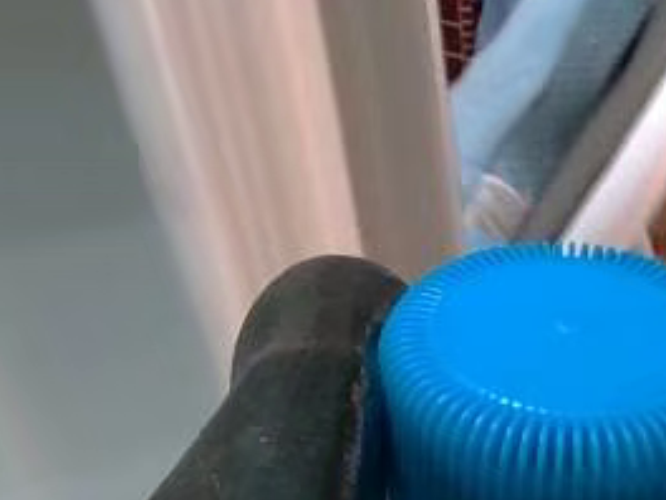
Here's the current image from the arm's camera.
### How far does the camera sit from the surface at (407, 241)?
25.7 centimetres

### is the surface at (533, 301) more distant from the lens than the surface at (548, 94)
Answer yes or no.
no

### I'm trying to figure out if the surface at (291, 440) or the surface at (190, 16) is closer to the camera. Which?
the surface at (291, 440)

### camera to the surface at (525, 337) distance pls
7.8 centimetres

